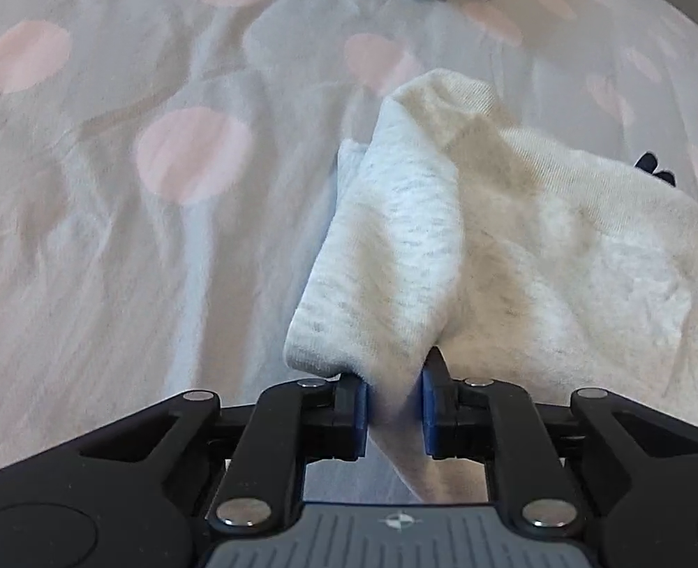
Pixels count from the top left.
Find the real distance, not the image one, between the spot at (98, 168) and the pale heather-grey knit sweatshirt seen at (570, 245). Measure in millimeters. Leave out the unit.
267
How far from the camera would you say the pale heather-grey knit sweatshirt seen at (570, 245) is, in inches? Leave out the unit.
10.9
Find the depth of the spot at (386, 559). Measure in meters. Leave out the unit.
0.056
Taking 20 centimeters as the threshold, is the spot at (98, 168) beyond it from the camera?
Yes.
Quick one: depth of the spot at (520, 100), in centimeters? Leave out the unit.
40.8
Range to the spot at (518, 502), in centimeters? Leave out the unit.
6.3
